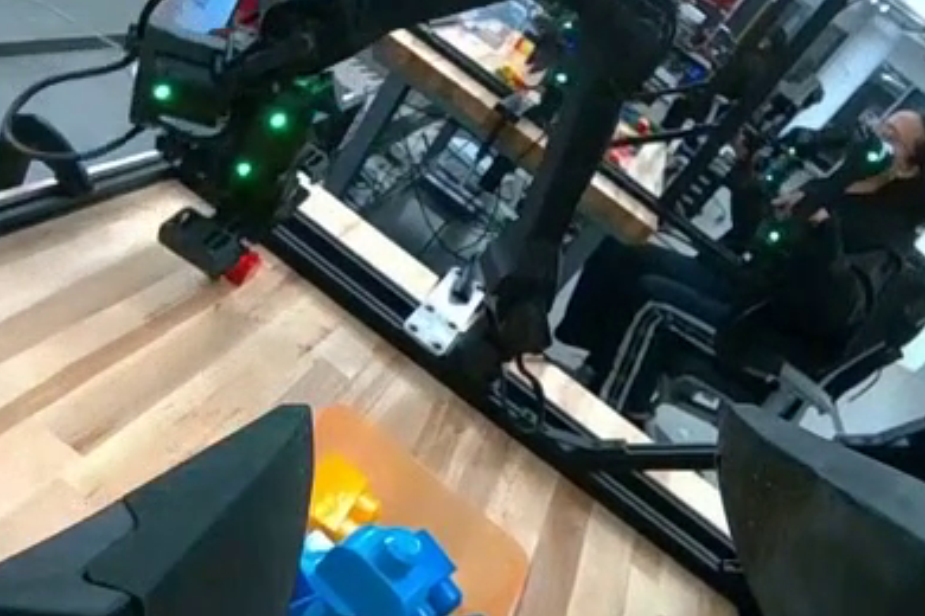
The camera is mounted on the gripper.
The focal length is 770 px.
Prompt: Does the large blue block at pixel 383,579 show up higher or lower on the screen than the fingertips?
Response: lower

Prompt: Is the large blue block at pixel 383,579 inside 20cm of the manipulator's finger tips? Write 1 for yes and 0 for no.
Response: 0

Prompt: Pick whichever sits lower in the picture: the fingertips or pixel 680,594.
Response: pixel 680,594

